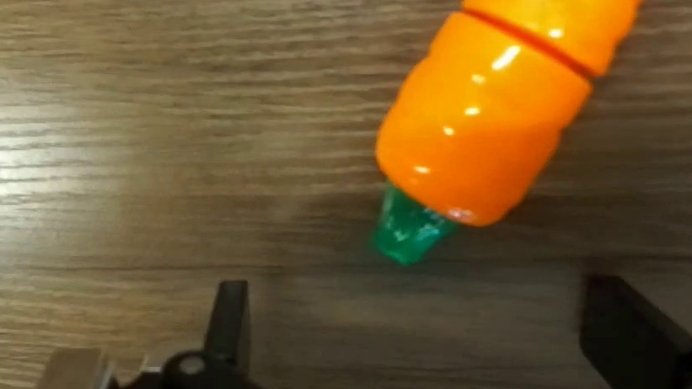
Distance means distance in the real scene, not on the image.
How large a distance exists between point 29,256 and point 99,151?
4.6 cm

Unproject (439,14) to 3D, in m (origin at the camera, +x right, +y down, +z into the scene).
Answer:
(0.022, -0.043, 0.153)

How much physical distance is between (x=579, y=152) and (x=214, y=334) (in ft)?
0.32

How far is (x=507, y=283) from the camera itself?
0.17 metres

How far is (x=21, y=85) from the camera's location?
17.5cm

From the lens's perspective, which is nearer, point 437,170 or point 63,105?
point 437,170

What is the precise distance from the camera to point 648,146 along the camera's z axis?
0.507ft

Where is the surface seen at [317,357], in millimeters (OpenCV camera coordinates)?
(-9, 50, 185)

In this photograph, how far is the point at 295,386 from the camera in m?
0.19

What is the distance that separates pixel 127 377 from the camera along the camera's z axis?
0.20 metres

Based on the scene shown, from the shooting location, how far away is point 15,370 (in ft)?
0.67

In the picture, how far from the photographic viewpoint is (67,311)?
0.20m

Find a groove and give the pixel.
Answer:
(532,43)

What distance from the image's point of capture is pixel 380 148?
14.1 cm

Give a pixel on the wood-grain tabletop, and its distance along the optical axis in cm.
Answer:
[90, 210], 18.3 cm

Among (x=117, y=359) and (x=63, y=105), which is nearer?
(x=63, y=105)

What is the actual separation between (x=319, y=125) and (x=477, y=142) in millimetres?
51

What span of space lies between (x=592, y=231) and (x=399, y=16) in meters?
0.07

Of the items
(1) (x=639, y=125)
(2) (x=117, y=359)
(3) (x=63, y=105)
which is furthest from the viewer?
(2) (x=117, y=359)
